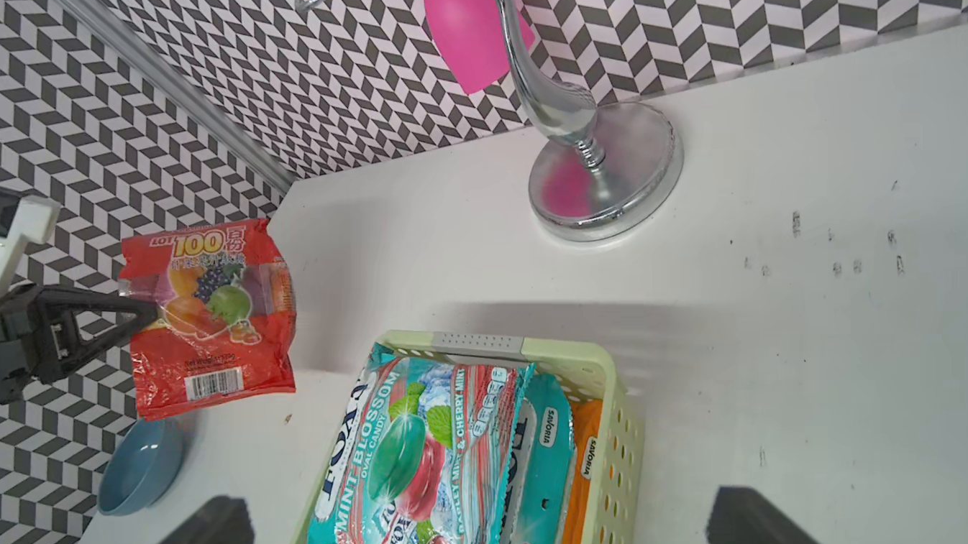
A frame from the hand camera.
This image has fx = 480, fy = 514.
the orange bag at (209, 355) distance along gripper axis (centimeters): 29
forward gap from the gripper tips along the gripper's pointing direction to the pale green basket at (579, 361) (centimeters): 16
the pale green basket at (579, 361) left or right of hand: right
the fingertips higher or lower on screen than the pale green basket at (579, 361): lower
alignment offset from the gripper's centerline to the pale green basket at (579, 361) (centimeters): right: 7 / down: 10
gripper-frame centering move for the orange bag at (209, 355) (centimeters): left: 23 / down: 21
